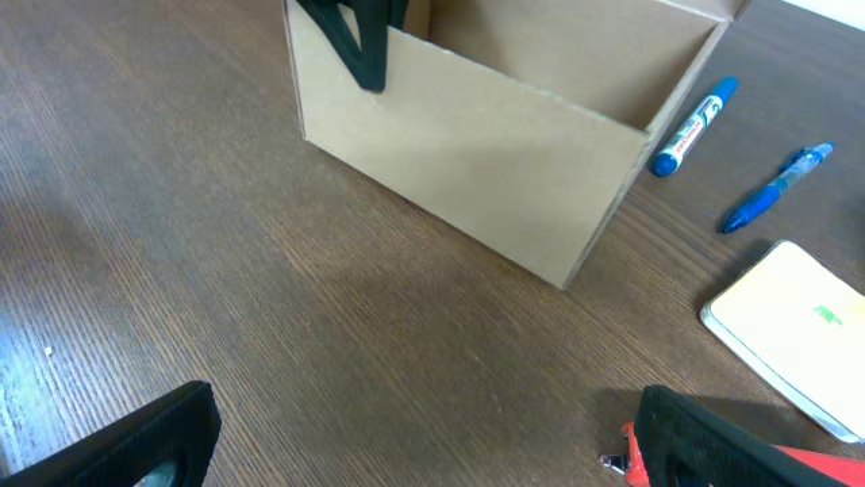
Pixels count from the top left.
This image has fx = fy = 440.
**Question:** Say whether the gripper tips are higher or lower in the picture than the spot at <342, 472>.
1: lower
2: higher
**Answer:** 2

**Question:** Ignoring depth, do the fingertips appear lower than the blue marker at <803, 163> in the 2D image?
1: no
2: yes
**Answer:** 2

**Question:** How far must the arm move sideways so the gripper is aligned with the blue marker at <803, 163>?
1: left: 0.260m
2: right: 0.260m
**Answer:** 2

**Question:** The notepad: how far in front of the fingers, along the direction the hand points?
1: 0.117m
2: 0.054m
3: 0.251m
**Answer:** 1

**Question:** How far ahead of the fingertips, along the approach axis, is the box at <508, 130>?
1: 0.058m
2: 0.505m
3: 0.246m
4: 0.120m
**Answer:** 4

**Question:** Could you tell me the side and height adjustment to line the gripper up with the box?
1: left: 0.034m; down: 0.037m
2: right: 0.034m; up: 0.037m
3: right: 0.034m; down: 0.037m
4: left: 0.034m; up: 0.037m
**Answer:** 2

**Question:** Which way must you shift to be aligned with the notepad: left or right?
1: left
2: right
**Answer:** 2

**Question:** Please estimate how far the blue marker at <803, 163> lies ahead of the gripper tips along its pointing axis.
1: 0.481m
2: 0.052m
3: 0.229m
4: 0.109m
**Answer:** 3

